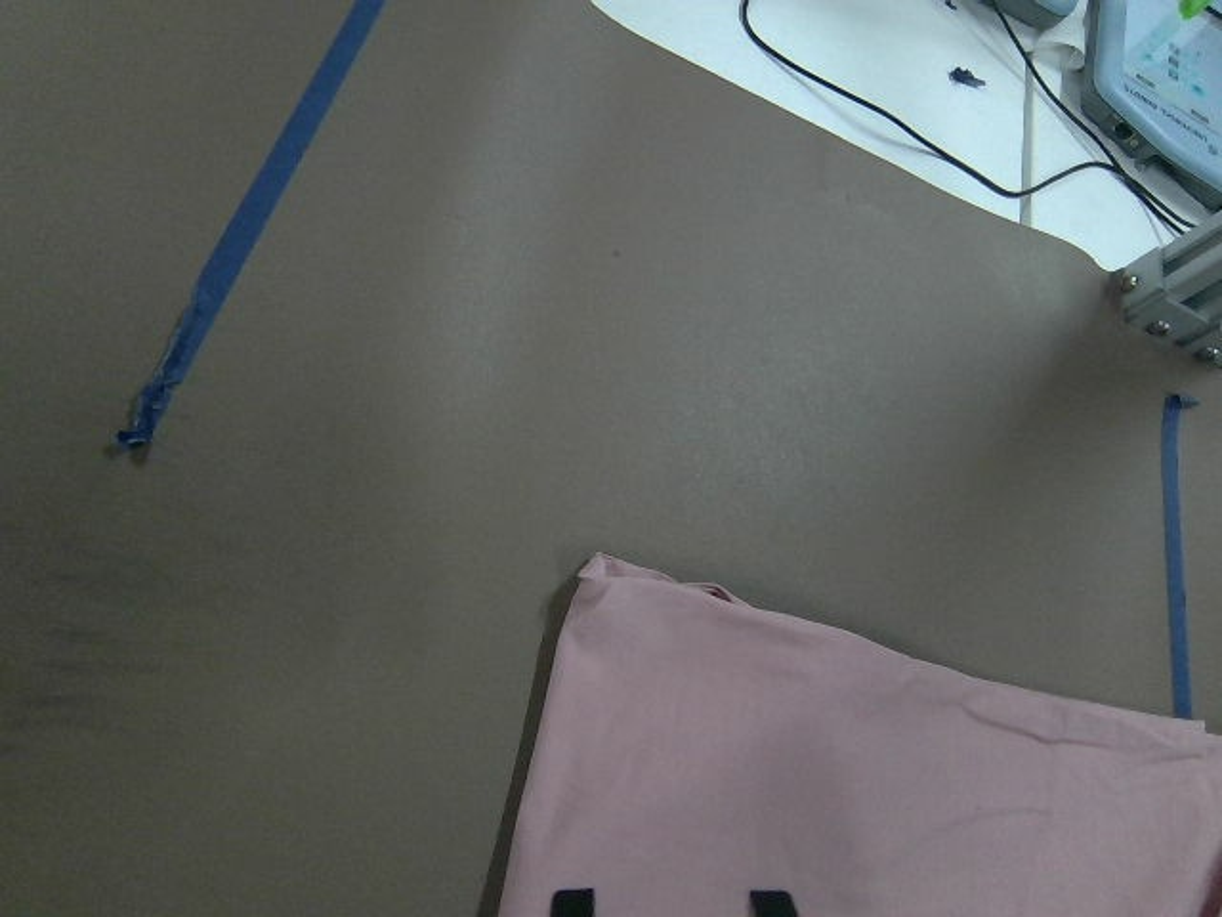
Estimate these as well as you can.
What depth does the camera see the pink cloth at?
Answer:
0.280 metres.
